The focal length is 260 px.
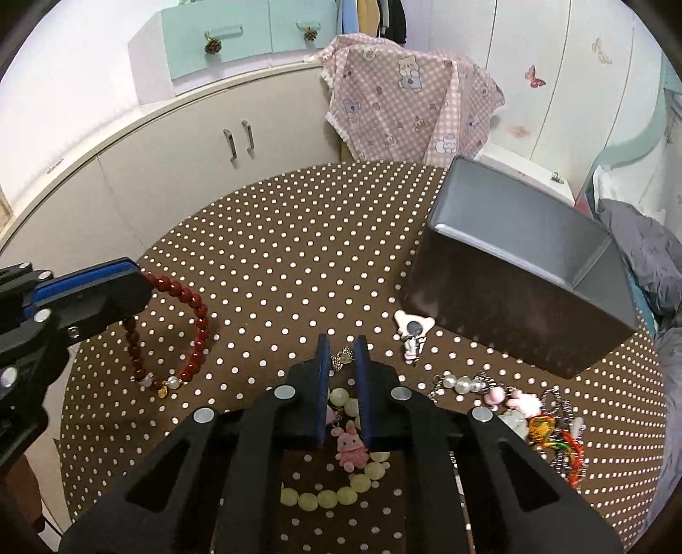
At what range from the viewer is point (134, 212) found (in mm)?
476

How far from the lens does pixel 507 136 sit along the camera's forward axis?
1105 millimetres

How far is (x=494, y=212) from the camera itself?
0.170 metres

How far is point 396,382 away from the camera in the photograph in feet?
0.291

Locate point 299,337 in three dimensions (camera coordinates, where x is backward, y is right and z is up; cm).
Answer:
(-14.7, -2.3, -3.4)

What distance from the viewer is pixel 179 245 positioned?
0.639 ft

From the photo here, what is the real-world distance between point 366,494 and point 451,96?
0.895 m

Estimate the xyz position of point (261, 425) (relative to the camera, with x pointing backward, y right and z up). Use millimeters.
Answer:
(-62, -22, -41)

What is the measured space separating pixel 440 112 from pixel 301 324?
82.5 centimetres

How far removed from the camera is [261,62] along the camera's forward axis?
2.029 ft

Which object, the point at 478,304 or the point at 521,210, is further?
the point at 521,210

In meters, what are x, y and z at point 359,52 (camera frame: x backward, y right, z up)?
(-0.666, 0.069, 0.786)

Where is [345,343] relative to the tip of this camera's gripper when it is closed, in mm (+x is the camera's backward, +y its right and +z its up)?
(-16, 2, 0)

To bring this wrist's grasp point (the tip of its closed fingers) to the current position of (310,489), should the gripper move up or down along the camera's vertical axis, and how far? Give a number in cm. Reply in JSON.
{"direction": "down", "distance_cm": 6.4}

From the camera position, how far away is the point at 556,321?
0.100 m

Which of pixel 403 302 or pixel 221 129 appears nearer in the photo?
pixel 403 302

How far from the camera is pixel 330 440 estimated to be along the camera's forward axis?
4.37 inches

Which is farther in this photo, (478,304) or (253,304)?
(253,304)

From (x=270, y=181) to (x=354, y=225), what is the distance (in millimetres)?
110

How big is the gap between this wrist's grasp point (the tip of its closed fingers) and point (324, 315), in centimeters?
3.2

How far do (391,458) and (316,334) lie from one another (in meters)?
0.081

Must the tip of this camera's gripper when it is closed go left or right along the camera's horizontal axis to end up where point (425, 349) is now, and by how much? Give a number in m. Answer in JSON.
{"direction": "right", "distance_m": 0.048}

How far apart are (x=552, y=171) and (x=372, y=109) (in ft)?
3.685

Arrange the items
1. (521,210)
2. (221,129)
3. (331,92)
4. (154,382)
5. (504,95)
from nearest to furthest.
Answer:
1. (154,382)
2. (521,210)
3. (221,129)
4. (331,92)
5. (504,95)

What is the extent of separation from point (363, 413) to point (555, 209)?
0.184 m

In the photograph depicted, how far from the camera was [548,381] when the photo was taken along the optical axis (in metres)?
0.122

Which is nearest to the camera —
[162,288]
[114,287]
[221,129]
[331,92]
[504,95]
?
[114,287]
